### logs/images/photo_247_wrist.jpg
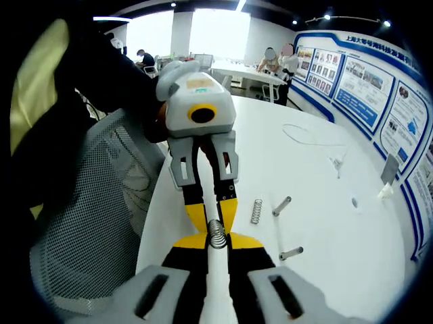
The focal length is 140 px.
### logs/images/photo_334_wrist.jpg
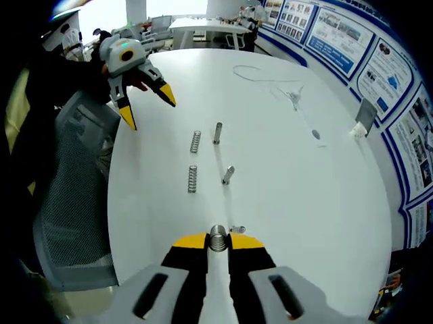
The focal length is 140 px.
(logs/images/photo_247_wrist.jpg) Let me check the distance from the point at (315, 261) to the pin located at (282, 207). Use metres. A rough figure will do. about 0.15 meters
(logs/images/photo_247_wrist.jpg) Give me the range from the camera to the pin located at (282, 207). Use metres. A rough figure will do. about 0.24 meters
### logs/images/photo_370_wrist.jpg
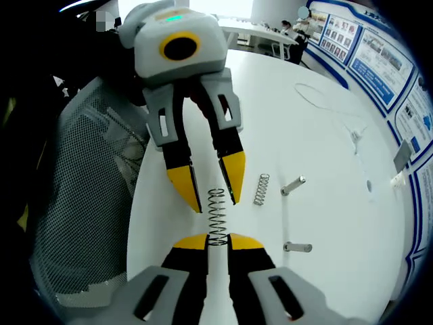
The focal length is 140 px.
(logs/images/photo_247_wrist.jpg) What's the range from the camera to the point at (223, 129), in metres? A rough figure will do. about 0.16 meters
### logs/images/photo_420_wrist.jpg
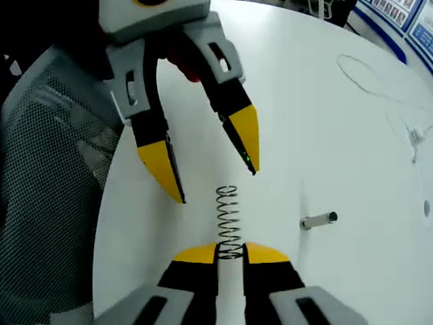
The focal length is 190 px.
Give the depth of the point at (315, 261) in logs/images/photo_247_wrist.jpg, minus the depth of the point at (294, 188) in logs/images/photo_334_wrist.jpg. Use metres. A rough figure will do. -0.10 meters
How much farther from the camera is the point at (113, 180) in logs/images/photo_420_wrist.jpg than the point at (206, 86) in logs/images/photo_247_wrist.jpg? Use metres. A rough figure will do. 0.09 meters
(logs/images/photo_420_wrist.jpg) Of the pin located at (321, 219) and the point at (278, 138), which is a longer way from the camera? the point at (278, 138)
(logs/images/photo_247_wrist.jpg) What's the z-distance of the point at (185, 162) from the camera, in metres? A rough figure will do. about 0.16 meters
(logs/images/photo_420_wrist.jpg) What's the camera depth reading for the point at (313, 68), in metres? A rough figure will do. about 0.30 meters
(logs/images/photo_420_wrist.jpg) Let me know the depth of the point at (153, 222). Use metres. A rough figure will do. about 0.19 meters
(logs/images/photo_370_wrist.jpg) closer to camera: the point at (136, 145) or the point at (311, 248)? the point at (311, 248)
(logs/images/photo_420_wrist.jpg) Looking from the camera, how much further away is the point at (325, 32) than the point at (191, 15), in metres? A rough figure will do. about 0.30 meters
